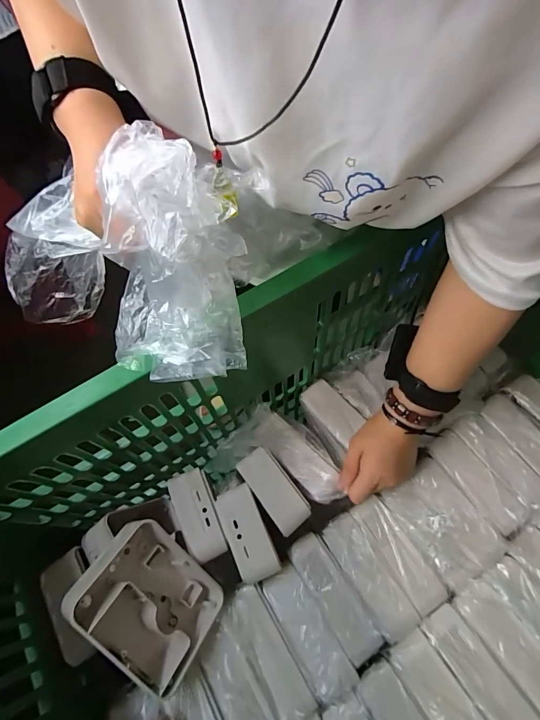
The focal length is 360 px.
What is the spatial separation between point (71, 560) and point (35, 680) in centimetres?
9.4

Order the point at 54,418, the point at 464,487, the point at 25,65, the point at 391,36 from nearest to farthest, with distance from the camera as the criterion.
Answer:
the point at 391,36 → the point at 54,418 → the point at 464,487 → the point at 25,65

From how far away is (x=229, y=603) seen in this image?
390mm

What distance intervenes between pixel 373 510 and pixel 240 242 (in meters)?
0.352

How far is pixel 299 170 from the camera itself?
21.6 cm

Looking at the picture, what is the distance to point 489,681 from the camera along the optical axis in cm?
35.4

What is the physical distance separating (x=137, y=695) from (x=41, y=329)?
88.5 cm

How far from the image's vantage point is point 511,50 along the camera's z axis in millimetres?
130

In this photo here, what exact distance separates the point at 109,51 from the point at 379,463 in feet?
1.362

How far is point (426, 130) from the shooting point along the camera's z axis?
16.9 centimetres

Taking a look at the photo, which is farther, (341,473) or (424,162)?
(341,473)

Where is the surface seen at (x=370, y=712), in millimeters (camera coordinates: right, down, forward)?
(95, 332, 355)

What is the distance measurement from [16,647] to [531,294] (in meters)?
0.517

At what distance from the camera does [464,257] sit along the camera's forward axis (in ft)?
0.933

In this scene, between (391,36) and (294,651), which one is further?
(294,651)

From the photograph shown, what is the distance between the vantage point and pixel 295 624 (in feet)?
1.277

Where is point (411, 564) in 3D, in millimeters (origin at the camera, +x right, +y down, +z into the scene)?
(157, 226, 411)

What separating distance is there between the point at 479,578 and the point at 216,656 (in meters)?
0.289

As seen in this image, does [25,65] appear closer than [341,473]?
No

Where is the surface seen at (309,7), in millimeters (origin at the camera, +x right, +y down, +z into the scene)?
(16, -141, 140)

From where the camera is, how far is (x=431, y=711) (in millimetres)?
348

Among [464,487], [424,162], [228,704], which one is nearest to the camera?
[424,162]

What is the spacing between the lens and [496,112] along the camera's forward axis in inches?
5.96
